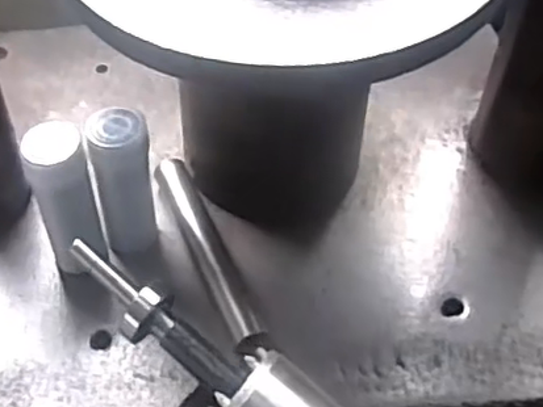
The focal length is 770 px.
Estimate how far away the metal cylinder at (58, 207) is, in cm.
49.6
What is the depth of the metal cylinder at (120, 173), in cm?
50.5
